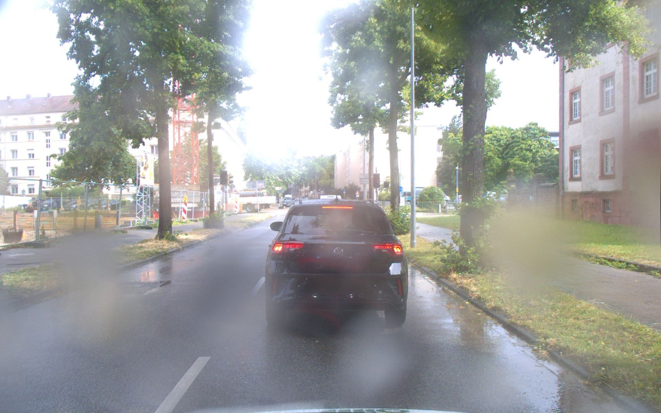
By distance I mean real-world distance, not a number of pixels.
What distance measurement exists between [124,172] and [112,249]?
54.9 m

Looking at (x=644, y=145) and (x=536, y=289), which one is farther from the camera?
(x=644, y=145)

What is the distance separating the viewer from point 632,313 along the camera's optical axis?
24.0 ft

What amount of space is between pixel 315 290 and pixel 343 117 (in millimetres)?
32163

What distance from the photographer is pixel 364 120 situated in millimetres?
36075

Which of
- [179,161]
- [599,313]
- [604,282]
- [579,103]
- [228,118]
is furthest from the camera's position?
[179,161]

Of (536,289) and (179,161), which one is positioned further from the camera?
(179,161)

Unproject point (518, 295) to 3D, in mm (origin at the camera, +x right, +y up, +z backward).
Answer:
(2805, -1349, -8533)

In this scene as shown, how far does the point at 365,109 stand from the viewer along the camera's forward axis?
3493 centimetres

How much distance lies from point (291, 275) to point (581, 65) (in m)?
10.4

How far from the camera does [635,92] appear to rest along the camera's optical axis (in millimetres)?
27151

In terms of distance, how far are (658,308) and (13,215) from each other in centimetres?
1440

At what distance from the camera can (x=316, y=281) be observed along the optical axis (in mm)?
6301

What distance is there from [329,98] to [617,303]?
28307mm

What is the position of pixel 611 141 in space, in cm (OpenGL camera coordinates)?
(1462, 312, -2949)

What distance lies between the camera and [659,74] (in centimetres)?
2523

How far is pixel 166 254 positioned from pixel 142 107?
15.0ft

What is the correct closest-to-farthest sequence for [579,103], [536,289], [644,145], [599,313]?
[599,313] → [536,289] → [644,145] → [579,103]

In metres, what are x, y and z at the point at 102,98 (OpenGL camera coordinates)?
(-8.11, 3.48, -19.35)

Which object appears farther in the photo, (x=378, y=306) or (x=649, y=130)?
(x=649, y=130)

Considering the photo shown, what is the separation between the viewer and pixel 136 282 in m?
10.9

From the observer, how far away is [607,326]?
6528mm

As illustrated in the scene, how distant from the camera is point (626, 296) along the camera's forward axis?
8.39 m
